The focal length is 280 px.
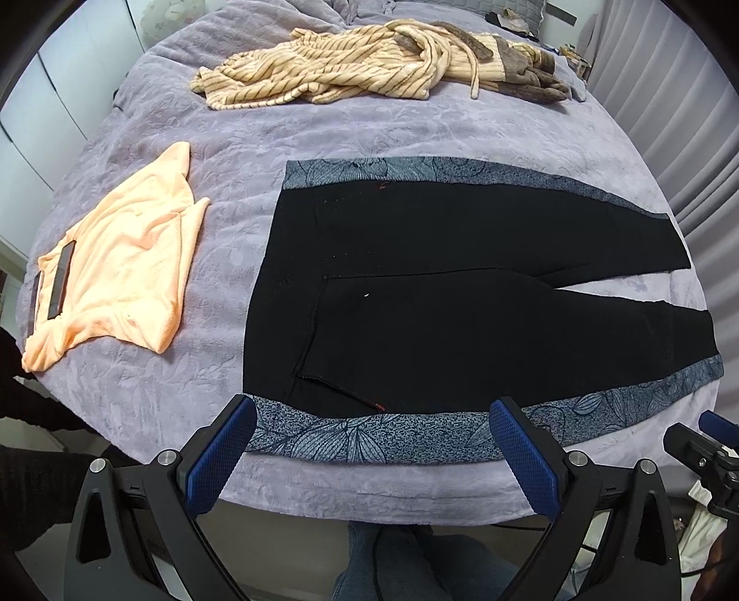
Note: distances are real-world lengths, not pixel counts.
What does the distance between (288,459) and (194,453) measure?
172 millimetres

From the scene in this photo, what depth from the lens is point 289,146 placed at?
0.36 metres

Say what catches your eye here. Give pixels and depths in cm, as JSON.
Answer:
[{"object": "bed", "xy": [370, 134], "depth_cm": 36.2}, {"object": "striped cream robe", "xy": [351, 70], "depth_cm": 38.9}]

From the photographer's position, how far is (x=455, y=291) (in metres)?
0.25

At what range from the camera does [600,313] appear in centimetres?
25.1

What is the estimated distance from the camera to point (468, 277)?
10.11 inches

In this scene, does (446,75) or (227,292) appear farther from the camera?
(446,75)

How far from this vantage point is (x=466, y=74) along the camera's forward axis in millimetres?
412

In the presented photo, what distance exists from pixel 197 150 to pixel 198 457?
1.589ft

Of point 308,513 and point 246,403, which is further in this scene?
point 308,513

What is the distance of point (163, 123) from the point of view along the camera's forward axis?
369 mm

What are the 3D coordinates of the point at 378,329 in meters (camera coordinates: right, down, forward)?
(0.007, 0.015, 0.245)

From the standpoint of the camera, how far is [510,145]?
0.36 metres

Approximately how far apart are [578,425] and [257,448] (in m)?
0.29

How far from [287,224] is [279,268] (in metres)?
0.06

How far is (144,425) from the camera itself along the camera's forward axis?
0.765ft

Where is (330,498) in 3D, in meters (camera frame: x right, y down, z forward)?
(-0.035, 0.166, 0.215)
